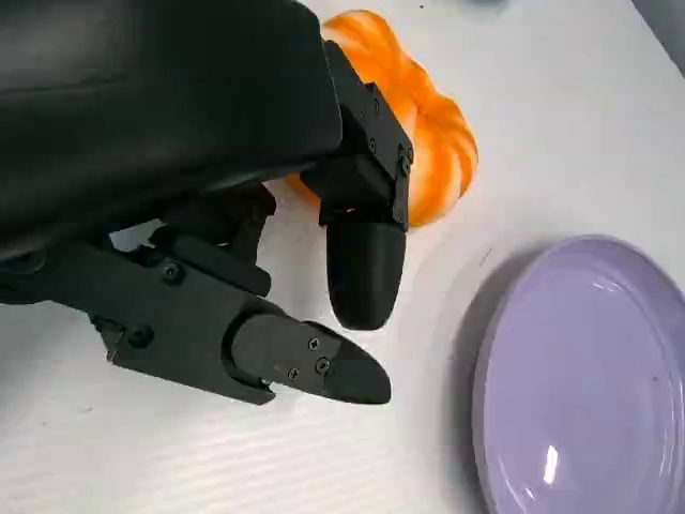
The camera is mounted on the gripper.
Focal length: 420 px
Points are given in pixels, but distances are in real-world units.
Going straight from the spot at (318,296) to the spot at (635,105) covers 29 cm.
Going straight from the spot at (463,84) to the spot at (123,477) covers 25 cm.
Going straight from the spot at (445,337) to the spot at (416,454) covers 6 cm.
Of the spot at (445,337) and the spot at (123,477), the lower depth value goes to the spot at (123,477).
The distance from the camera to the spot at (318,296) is 19 cm.
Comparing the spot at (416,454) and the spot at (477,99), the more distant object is the spot at (477,99).
